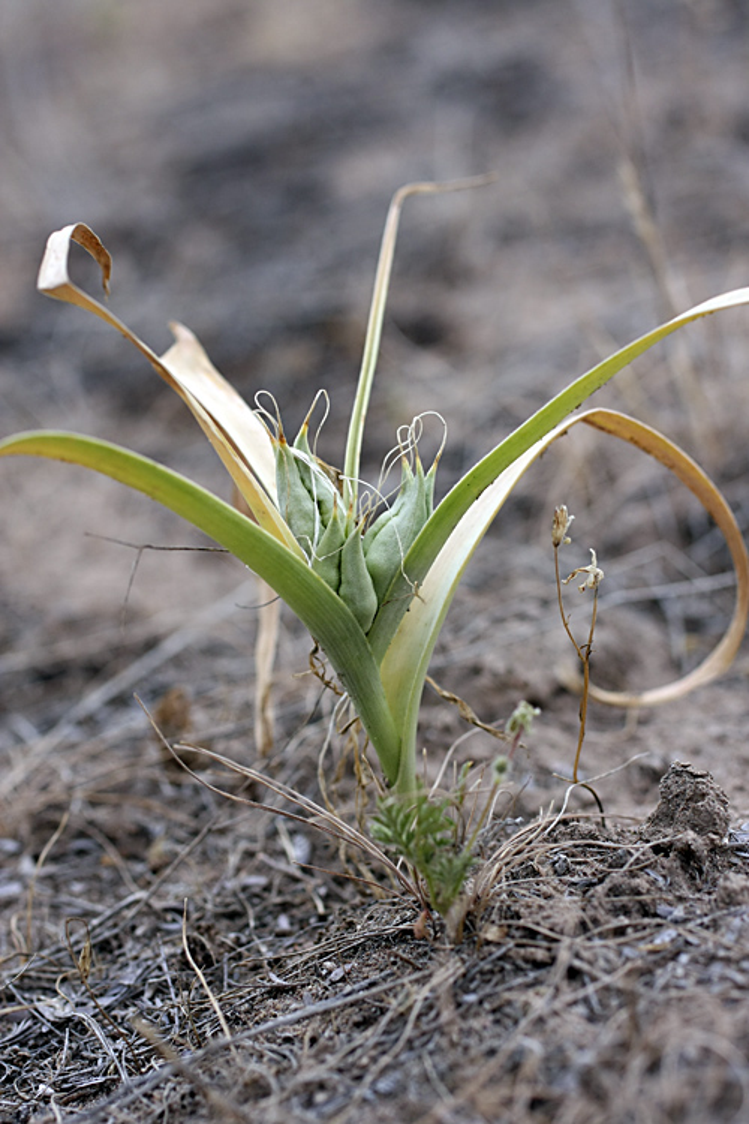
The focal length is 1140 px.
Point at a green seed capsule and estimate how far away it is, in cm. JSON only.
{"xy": [399, 529], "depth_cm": 19.4}
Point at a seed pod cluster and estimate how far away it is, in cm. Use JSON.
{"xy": [346, 531], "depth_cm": 19.4}
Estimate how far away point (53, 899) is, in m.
0.258
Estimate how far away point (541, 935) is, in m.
0.178
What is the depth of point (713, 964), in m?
0.166
